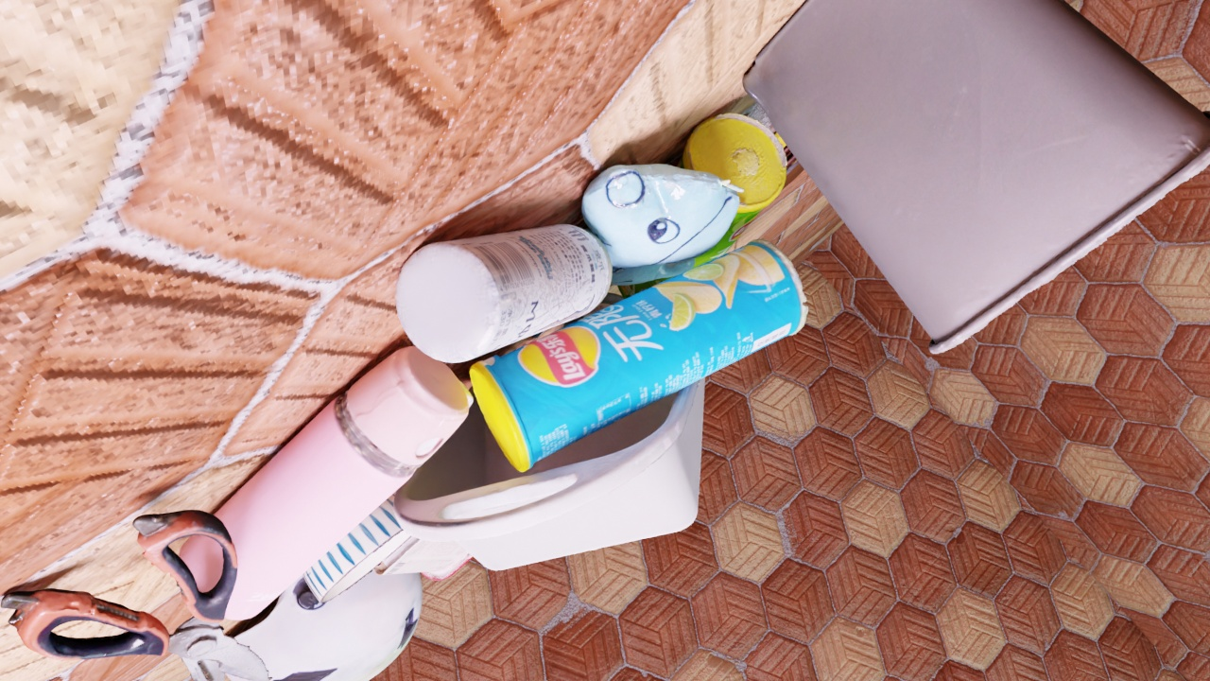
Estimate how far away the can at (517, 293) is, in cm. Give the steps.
Edges: (396, 309), (611, 277)
Real size across the line of sight: about 11.8 cm
Size in pixels = sqrt((611 - 396)^2 + (309 - 277)^2) = 217 px
Focal length: about 870 px
Distance = focal length * real size / size in pixels = 870 * 11.8 / 217 = 47.3 cm
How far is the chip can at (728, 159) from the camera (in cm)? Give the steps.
Edges: (727, 113), (627, 296)
Real size across the line of sight: about 16.2 cm
Size in pixels = sqrt((727 - 627)^2 + (296 - 113)^2) = 209 px
Distance = focal length * real size / size in pixels = 870 * 16.2 / 209 = 67.4 cm
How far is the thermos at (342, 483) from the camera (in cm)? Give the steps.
Edges: (206, 590), (444, 363)
Real size across the line of sight: about 20.4 cm
Size in pixels = sqrt((444 - 206)^2 + (590 - 363)^2) = 329 px
Distance = focal length * real size / size in pixels = 870 * 20.4 / 329 = 53.9 cm
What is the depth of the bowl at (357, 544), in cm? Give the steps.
Edges: (312, 594), (397, 519)
Real size across the line of sight: about 10.1 cm
Size in pixels = sqrt((397 - 312)^2 + (594 - 519)^2) = 113 px
Distance = focal length * real size / size in pixels = 870 * 10.1 / 113 = 77.8 cm
